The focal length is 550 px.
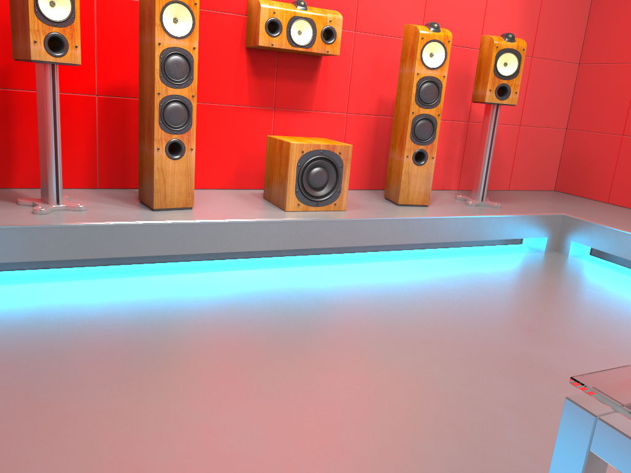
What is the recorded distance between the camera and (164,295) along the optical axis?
2.26 m

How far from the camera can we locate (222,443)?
4.45ft

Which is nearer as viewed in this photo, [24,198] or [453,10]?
[24,198]

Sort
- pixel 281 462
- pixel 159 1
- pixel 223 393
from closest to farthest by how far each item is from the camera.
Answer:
pixel 281 462, pixel 223 393, pixel 159 1

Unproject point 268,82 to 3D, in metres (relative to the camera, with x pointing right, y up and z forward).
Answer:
(-0.28, 0.92, 3.25)

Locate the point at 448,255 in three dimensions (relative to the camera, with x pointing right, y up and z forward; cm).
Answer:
(79, -11, 324)

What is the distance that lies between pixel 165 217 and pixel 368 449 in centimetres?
153

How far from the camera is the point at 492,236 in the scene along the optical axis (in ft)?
10.7

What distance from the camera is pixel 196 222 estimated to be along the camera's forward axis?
2476 mm

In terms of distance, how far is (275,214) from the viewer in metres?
2.78

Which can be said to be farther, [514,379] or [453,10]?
[453,10]

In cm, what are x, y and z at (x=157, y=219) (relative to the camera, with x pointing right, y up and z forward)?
(-71, 8, 246)

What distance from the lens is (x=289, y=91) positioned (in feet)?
10.9

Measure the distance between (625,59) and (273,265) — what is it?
119 inches

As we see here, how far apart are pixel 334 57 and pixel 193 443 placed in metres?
2.64

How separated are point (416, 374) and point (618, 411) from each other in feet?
4.91

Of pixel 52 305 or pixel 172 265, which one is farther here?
pixel 172 265

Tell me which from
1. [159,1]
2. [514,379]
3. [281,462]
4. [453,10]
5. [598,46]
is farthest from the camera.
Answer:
[598,46]

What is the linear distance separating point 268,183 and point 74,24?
122 centimetres

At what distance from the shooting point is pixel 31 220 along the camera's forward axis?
2275 millimetres

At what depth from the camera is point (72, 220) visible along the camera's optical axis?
2332 mm

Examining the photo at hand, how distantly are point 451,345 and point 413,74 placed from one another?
169 centimetres

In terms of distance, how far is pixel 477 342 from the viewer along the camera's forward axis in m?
2.07
